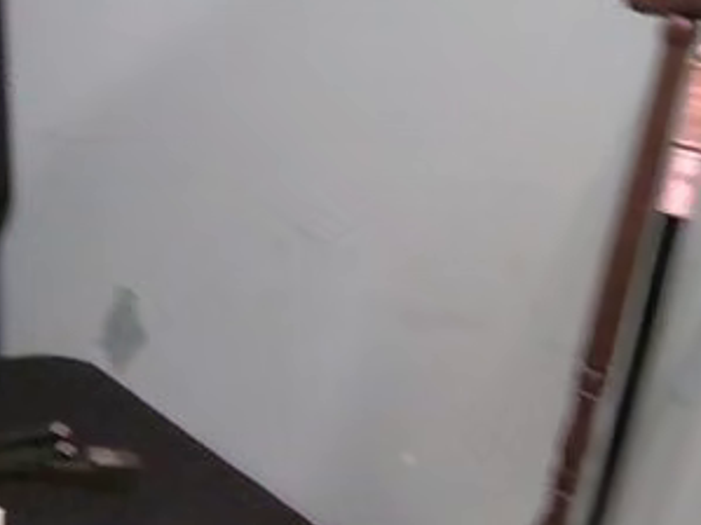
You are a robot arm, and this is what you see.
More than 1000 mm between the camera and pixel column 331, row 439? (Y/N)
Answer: N.
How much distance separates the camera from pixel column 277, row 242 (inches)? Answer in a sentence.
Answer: From where the picture was taken, pixel column 277, row 242 is about 25.7 in away.
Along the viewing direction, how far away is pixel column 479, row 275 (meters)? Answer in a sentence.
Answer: Pixel column 479, row 275 sits 0.514 m from the camera.
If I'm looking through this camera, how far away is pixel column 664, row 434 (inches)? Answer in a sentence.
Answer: The range from the camera to pixel column 664, row 434 is 16.6 in.
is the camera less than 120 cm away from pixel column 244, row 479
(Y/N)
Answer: Y.
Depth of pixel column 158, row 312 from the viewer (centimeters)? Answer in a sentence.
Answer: Pixel column 158, row 312 lies at roughly 78.7 cm from the camera.
